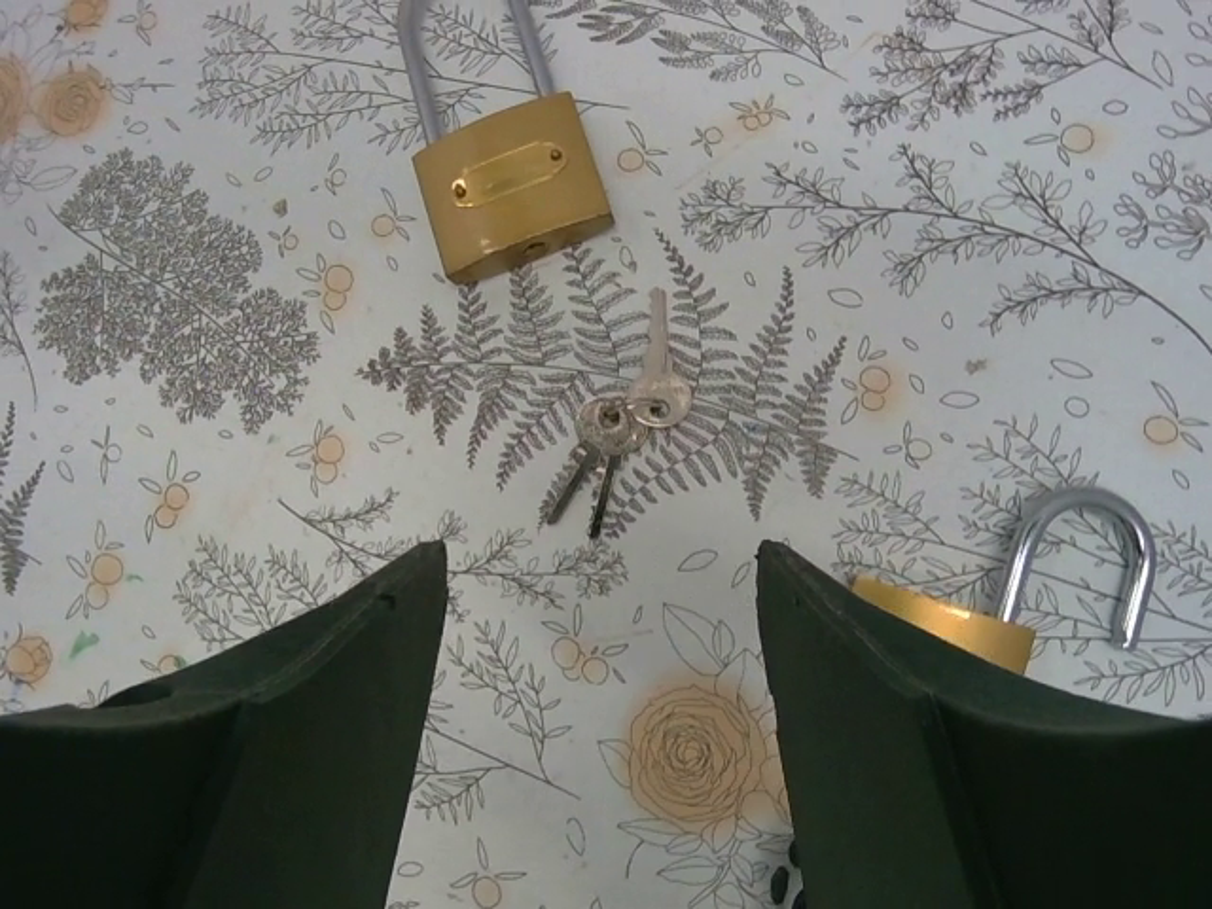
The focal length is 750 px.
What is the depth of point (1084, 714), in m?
0.07
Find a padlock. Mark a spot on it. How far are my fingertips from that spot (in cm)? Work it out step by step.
Where the fingertips would meet: pixel (599, 559), depth ≈ 14.9 cm
Padlock: pixel (512, 184), depth ≈ 23.2 cm
Ahead = object depth - fingertip depth = 23.2 - 14.9 = 8.3 cm
Right of the fingertips ≈ -2.8 cm
Down from the fingertips ≈ -10.6 cm
Distance = √(ahead² + right² + down²) = √(8.3² + (-2.8)² + (-10.6)²) = 13.8 cm
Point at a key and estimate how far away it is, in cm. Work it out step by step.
Location: (658, 396)
Edge pixels: (660, 288), (660, 427)
Apparent span = 427 - 288 = 139 px
Actual span ≈ 4.4 cm
Distance = focal length · actual span / apparent span = 750 · 4.4 / 139 = 23.7 cm
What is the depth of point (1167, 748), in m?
0.04
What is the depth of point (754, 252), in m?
0.23
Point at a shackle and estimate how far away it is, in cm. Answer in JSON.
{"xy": [423, 93], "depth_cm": 25.7}
